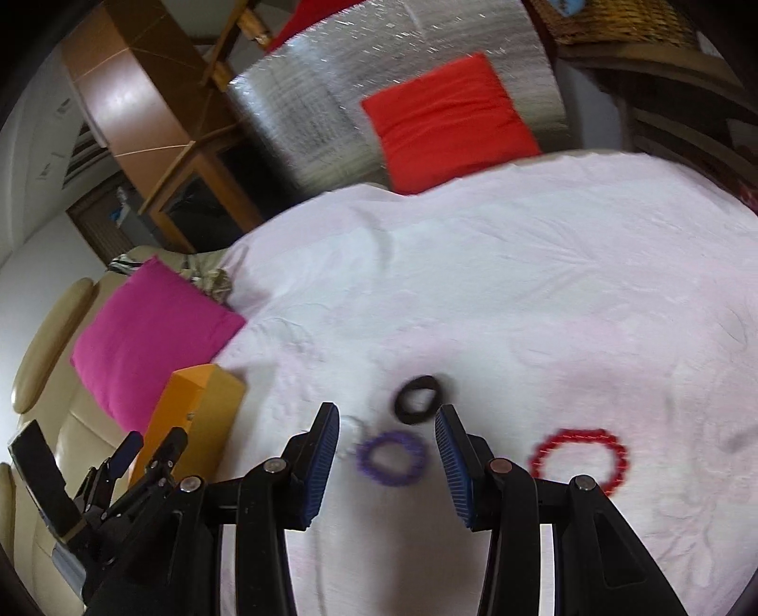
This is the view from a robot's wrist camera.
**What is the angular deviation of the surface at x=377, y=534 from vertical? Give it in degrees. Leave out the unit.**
90

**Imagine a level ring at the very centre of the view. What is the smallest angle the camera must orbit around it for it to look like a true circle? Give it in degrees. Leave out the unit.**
55

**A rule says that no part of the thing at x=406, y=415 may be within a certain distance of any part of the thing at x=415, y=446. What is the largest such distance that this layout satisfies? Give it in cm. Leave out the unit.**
0.9

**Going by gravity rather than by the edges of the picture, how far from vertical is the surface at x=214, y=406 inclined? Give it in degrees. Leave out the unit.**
0

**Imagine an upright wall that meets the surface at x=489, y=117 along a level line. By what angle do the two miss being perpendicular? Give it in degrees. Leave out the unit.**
50

